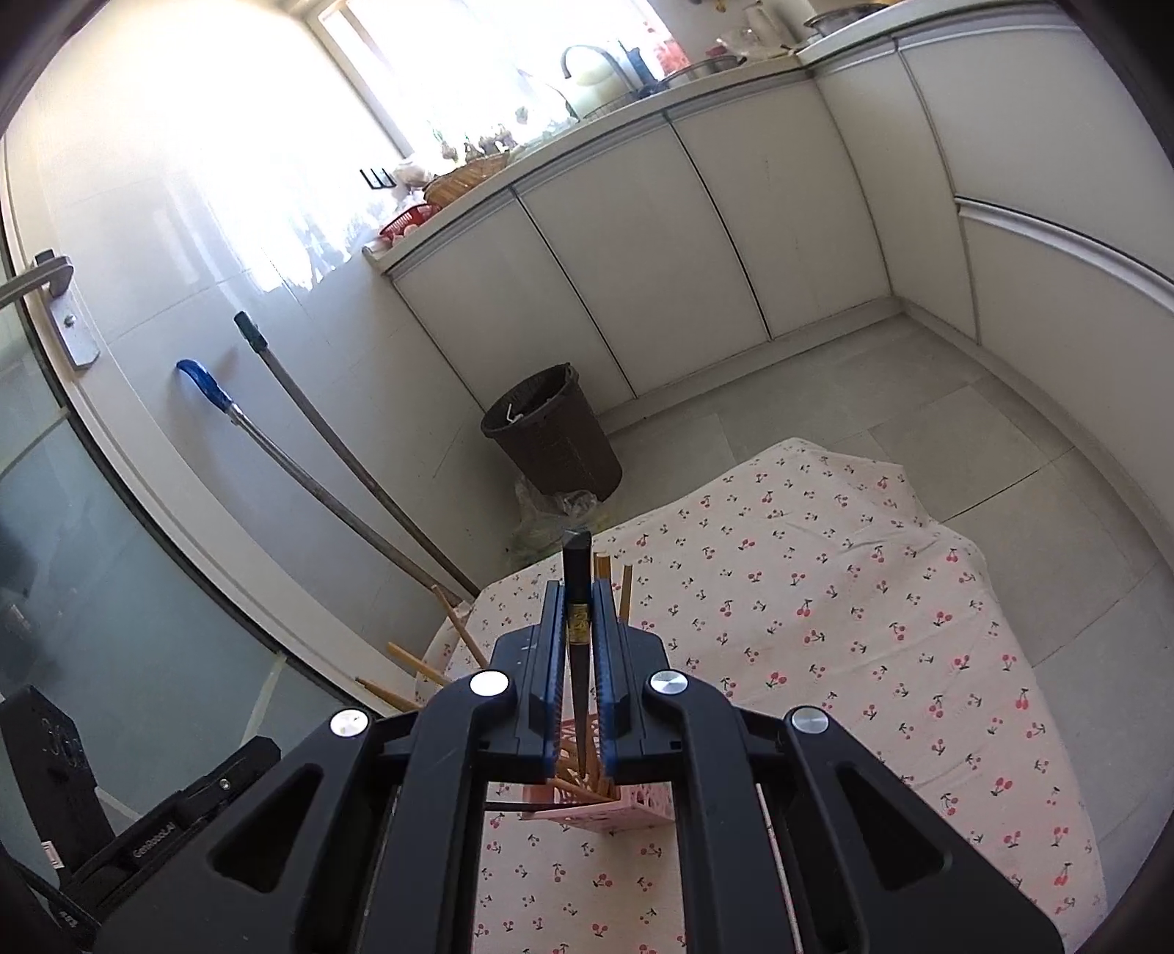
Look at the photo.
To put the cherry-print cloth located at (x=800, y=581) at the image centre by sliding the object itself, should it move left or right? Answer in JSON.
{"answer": "left"}

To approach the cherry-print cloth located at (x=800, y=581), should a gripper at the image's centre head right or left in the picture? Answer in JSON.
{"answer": "right"}

